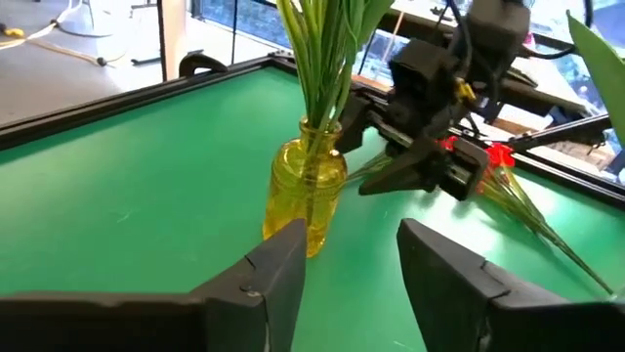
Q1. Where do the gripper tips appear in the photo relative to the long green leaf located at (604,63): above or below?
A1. below

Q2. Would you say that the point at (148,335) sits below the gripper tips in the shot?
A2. yes

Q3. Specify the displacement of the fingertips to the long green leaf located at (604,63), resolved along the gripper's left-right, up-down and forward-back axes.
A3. 13.6 cm to the right / 5.6 cm up / 7.4 cm forward

